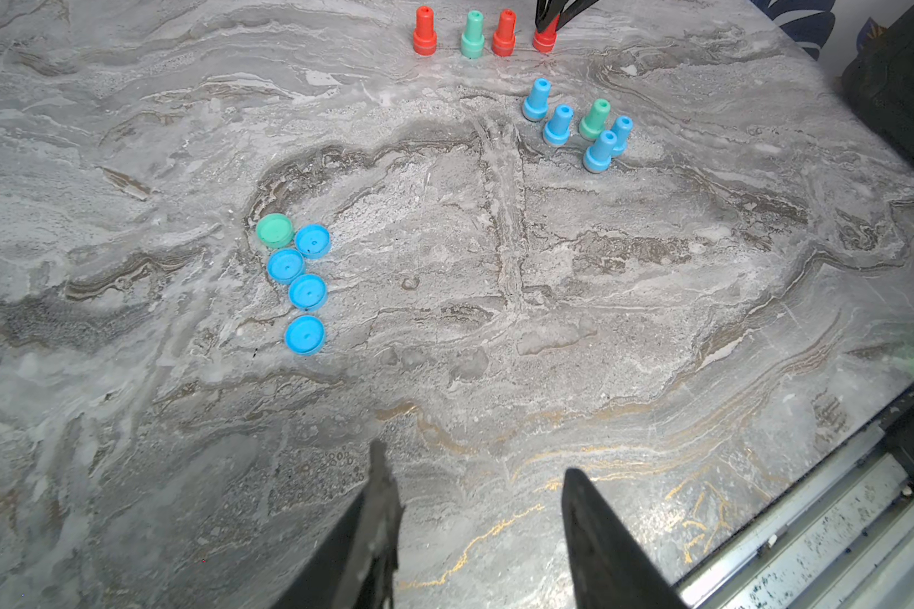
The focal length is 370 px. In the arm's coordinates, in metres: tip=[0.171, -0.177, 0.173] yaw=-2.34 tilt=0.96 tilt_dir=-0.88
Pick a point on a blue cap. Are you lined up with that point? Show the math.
Blue cap: pixel (305, 335)
Going straight down, the gripper lands at: (440, 489)
Error right in the image ≈ -0.100 m
Error up in the image ≈ 0.091 m
Image right, in the arm's axes = (cos(yaw), sin(yaw)) = (cos(-2.34), sin(-2.34)) = (-0.696, -0.718)
Image up, in the arm's axes = (-sin(yaw), cos(yaw)) = (0.718, -0.696)
Move = error right × image right + error up × image up = -0.100 × (-0.696, -0.718) + 0.091 × (0.718, -0.696) = (0.135, 0.008) m
Target = tip + move = (0.171, -0.177) + (0.135, 0.008) = (0.306, -0.169) m
Distance to move = √(0.135² + 0.008²) = 0.135 m
Lined up (within 0.02 m)? 0.135 ≥ 0.02, so no
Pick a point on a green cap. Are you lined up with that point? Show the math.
Green cap: pixel (593, 123)
Going straight down, the gripper lands at: (440, 489)
Error right in the image ≈ 0.136 m
Error up in the image ≈ 0.304 m
Image right, in the arm's axes = (cos(yaw), sin(yaw)) = (cos(-2.34), sin(-2.34)) = (-0.696, -0.718)
Image up, in the arm's axes = (-sin(yaw), cos(yaw)) = (0.718, -0.696)
Move = error right × image right + error up × image up = 0.136 × (-0.696, -0.718) + 0.304 × (0.718, -0.696) = (0.124, -0.309) m
Target = tip + move = (0.171, -0.177) + (0.124, -0.309) = (0.295, -0.486) m
Distance to move = √(0.124² + (-0.309)²) = 0.333 m
Lined up (within 0.02 m)? 0.333 ≥ 0.02, so no
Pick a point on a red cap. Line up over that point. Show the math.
Red cap: pixel (423, 28)
Going straight down, the gripper lands at: (440, 489)
Error right in the image ≈ -0.039 m
Error up in the image ≈ 0.403 m
Image right, in the arm's axes = (cos(yaw), sin(yaw)) = (cos(-2.34), sin(-2.34)) = (-0.696, -0.718)
Image up, in the arm's axes = (-sin(yaw), cos(yaw)) = (0.718, -0.696)
Move = error right × image right + error up × image up = -0.039 × (-0.696, -0.718) + 0.403 × (0.718, -0.696) = (0.316, -0.252) m
Target = tip + move = (0.171, -0.177) + (0.316, -0.252) = (0.487, -0.429) m
Distance to move = √(0.316² + (-0.252)²) = 0.404 m
Lined up already (within 0.02 m)? 0.404 ≥ 0.02, so no
